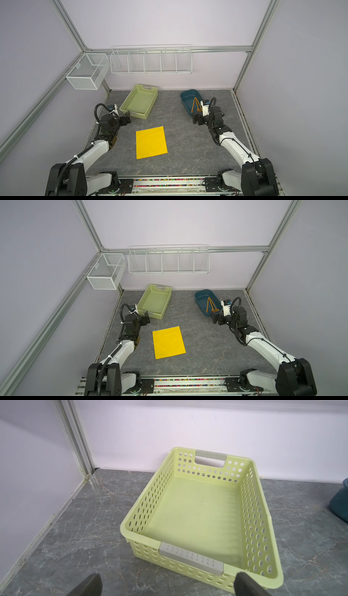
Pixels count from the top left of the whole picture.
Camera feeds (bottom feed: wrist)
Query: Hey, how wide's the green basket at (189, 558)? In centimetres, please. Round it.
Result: 21 centimetres or so.
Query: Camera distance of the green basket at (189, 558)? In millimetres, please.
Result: Estimated at 172 millimetres.
